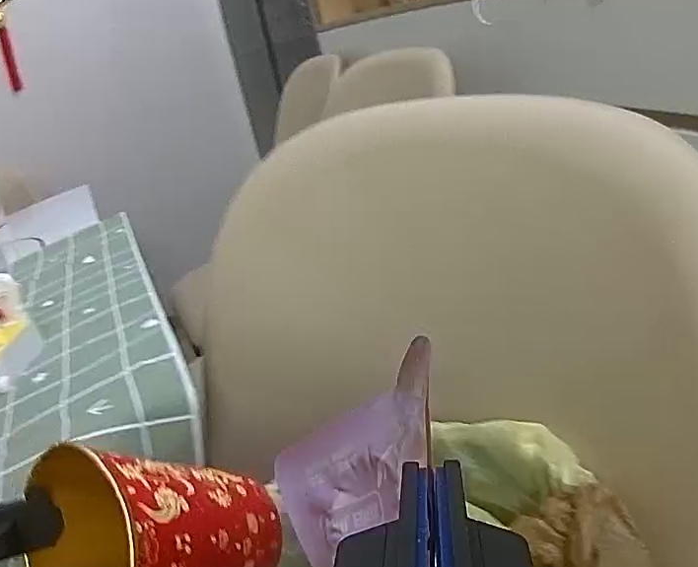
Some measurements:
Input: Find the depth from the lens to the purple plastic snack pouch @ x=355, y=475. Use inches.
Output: 5.9
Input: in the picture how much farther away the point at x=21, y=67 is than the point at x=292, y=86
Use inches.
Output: 15.3
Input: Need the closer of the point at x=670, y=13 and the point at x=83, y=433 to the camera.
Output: point at x=83, y=433
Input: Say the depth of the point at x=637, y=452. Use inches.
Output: 10.1
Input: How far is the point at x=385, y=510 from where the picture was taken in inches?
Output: 5.5
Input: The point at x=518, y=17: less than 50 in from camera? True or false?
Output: True.
